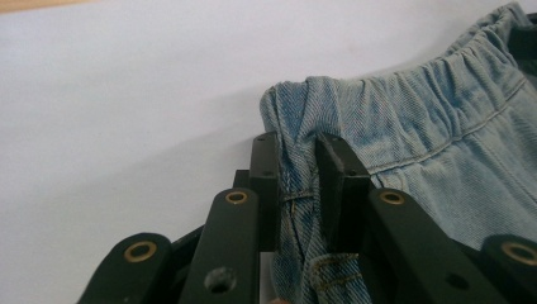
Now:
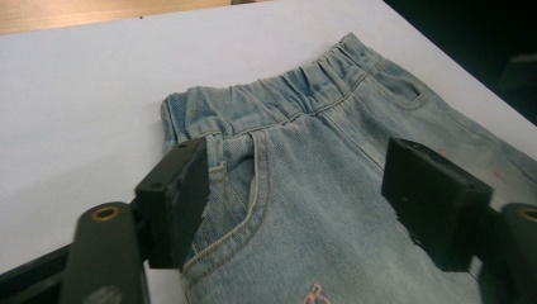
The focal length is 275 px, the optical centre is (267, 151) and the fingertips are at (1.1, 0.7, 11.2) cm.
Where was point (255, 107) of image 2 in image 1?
[388, 123]
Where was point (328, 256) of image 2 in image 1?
out of view
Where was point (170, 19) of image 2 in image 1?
out of view
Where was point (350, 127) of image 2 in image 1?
[510, 159]
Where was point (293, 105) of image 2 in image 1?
[439, 130]
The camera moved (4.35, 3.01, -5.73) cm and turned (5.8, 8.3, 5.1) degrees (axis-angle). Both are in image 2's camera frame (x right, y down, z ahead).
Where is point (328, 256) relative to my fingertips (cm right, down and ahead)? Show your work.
Same point in image 1: out of view, so can't triangulate
Depth ≈ 16.3 cm
Right of the camera = (x − centre x) × depth ÷ focal length = (328 − 267) × 16.3 ÷ 275 = 3.6 cm
Down from the camera = (y − centre y) × depth ÷ focal length = (256 − 151) × 16.3 ÷ 275 = 6.2 cm
From the fingertips = (right, down, depth) − fingertips = (3.6, 6.2, 16.3) − (1.1, 0.7, 11.2) = (2.5, 5.5, 5.1) cm
Between the fingers? no
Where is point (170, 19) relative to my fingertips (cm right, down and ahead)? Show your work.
Same point in image 1: out of view, so can't triangulate
Depth ≈ 25.7 cm
Right of the camera = (x − centre x) × depth ÷ focal length = (170 − 267) × 25.7 ÷ 275 = -9.1 cm
Down from the camera = (y − centre y) × depth ÷ focal length = (19 − 151) × 25.7 ÷ 275 = -12.3 cm
From the fingertips = (right, down, depth) − fingertips = (-9.1, -12.3, 25.7) − (1.1, 0.7, 11.2) = (-10.2, -13.0, 14.5) cm
Between the fingers? no
